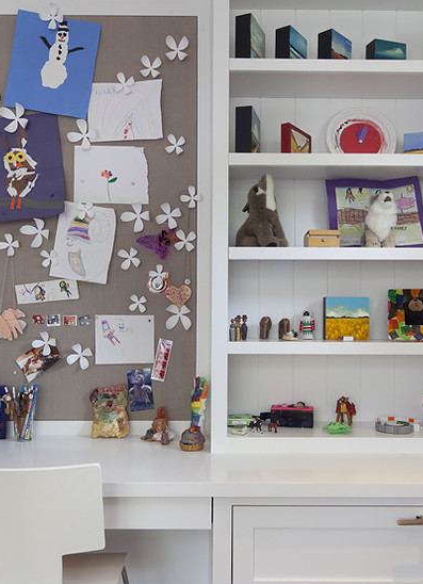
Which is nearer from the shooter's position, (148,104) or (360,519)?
(360,519)

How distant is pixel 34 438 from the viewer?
8.00 feet

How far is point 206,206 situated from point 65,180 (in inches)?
21.4

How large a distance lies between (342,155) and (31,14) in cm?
129

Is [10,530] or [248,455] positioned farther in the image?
[248,455]

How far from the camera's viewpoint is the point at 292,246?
247 centimetres

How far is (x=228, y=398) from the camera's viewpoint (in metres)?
2.45

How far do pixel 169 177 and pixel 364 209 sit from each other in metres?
0.74

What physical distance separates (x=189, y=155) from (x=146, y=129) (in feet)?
0.61

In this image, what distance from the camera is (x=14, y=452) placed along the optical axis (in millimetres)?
2212

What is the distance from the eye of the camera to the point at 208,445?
2.28m

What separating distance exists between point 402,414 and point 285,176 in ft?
3.25

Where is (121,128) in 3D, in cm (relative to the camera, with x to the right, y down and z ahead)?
(-34, -62, 251)

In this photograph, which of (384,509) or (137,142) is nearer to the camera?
(384,509)

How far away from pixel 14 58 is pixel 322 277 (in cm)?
142

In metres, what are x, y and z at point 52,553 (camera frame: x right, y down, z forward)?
(-0.38, 0.62, 1.52)

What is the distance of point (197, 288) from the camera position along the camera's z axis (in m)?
2.51

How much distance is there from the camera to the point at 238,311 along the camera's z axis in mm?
2475

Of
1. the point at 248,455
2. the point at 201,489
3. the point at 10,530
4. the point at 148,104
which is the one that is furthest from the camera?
the point at 148,104

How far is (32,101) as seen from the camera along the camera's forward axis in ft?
8.19

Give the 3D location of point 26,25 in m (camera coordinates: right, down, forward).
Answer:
(-0.69, -1.00, 2.50)

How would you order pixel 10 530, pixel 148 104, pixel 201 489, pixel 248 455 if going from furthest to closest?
1. pixel 148 104
2. pixel 248 455
3. pixel 201 489
4. pixel 10 530

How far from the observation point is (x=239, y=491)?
1.78 m
